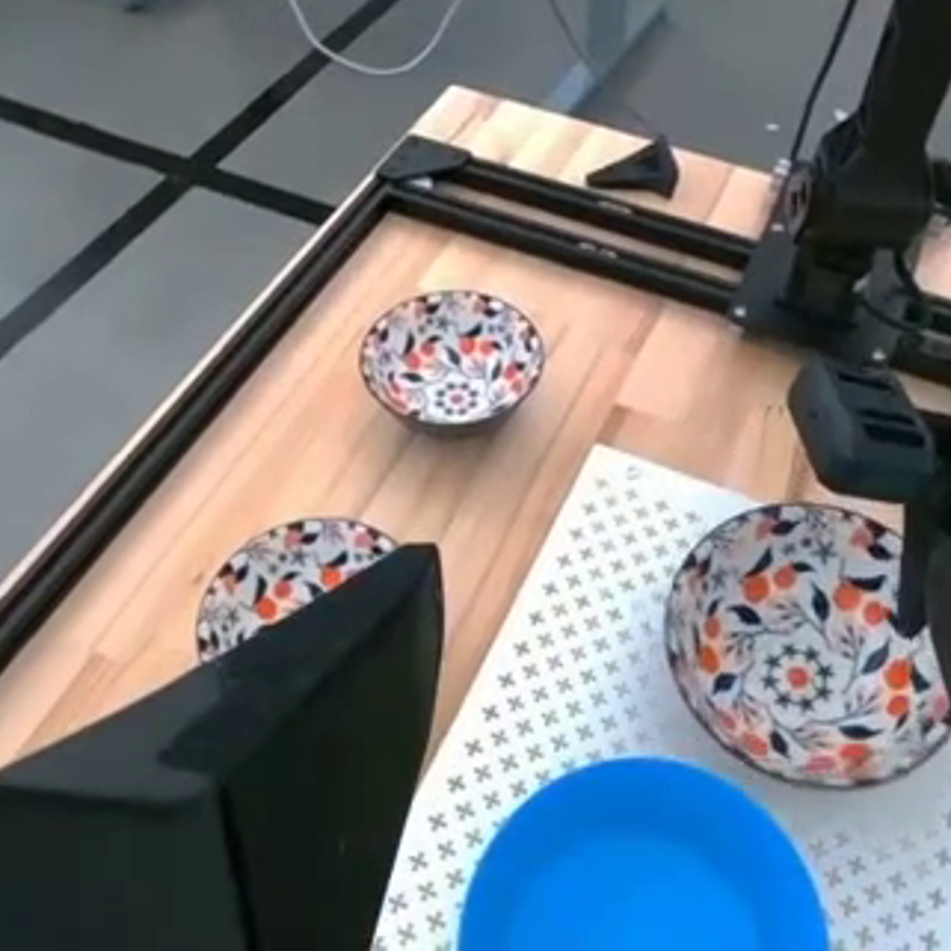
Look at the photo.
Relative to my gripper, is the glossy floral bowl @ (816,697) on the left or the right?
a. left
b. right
b.
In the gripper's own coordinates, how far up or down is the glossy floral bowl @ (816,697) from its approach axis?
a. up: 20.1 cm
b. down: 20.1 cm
b.
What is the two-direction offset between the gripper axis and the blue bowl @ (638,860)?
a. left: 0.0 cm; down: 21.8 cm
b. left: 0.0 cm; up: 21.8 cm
a.
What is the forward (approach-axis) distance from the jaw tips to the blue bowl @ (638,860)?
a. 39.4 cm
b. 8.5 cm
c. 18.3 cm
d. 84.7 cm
c.
